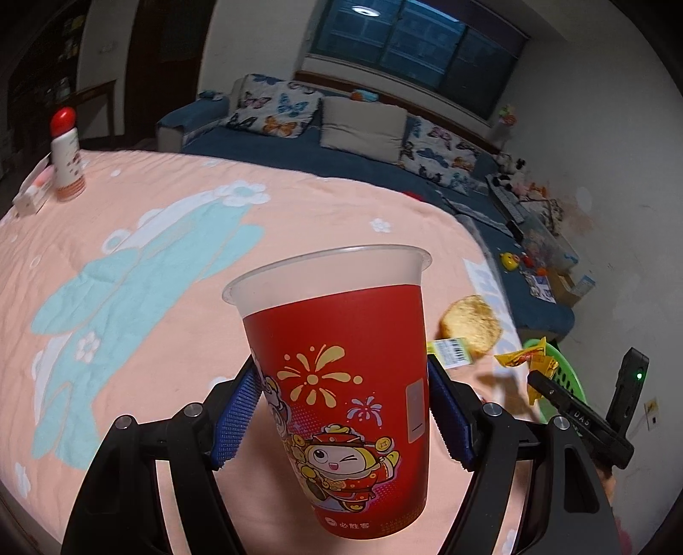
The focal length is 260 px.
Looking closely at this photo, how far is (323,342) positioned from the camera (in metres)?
0.080

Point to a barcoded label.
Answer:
(453, 350)

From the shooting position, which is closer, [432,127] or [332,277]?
[332,277]

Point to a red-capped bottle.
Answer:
[66,156]

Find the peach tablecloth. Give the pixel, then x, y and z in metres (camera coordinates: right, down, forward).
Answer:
(171, 265), at (-0.217, -0.032, 0.286)

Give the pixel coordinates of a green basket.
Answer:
(572,384)

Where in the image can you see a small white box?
[30, 197]

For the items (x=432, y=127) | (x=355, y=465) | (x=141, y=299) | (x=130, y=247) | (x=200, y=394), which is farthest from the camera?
(x=432, y=127)

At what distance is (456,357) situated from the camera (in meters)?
0.247

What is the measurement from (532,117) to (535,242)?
1.393m

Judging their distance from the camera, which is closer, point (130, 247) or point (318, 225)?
point (130, 247)

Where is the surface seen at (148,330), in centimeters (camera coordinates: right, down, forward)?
(-20.6, 4.3, 22.5)

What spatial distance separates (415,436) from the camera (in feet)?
0.279

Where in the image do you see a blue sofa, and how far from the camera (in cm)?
[299,141], 152.2 cm

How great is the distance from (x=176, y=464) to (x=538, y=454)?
4.36 inches

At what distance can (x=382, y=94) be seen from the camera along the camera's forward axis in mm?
1805

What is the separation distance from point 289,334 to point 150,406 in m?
0.208

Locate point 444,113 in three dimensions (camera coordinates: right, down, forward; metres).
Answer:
(1.069, -1.817, 2.104)

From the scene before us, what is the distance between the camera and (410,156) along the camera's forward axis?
5.592 ft

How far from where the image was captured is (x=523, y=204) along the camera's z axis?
1.567 m

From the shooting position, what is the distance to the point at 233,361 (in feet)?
0.781

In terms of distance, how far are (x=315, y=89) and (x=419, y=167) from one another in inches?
39.00
